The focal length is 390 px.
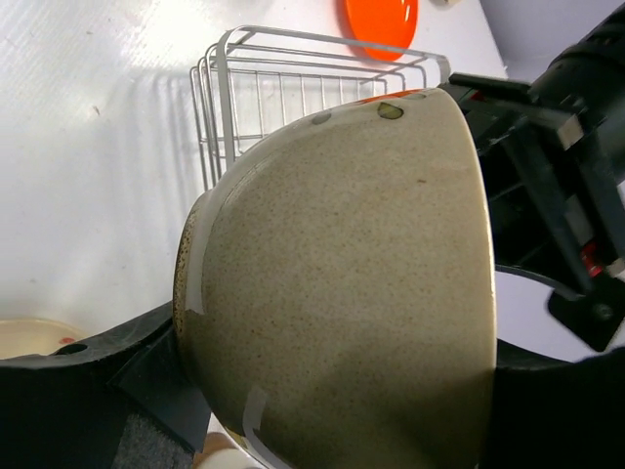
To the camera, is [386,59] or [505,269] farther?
[386,59]

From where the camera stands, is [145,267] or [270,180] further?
[145,267]

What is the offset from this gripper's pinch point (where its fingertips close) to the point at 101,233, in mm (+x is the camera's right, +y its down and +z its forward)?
(-186, -18, 184)

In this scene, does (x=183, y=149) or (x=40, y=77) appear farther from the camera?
(x=183, y=149)

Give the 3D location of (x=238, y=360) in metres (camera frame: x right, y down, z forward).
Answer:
(-0.015, 0.023, 0.069)

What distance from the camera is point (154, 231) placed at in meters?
0.364

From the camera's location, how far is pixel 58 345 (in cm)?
31.8

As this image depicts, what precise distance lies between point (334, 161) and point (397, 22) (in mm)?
551

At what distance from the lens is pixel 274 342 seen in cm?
6.5

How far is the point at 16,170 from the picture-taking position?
0.286 metres

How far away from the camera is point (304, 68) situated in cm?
44.8

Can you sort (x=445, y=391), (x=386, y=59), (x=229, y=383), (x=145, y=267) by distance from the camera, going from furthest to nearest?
(x=386, y=59), (x=145, y=267), (x=229, y=383), (x=445, y=391)

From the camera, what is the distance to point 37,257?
304 mm

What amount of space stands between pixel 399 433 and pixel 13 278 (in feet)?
1.119

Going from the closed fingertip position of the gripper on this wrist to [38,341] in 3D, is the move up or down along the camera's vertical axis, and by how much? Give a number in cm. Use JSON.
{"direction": "down", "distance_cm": 7.0}

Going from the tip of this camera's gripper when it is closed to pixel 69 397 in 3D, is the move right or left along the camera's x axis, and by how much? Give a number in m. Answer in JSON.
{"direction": "left", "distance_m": 0.024}

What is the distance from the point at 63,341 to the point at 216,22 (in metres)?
0.320

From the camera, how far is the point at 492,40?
0.742 meters

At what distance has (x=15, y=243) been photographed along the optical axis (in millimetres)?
293

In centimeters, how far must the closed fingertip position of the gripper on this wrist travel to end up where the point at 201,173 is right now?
27.4

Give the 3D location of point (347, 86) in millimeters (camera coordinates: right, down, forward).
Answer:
(35, -190, 498)

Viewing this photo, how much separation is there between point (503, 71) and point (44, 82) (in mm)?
810

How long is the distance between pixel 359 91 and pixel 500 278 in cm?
38.2

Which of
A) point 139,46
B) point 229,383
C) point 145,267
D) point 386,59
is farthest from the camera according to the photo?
point 386,59

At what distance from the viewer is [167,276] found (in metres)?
0.379

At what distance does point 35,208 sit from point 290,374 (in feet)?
1.061

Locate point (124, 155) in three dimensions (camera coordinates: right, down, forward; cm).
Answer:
(-17.2, -6.7, 33.5)
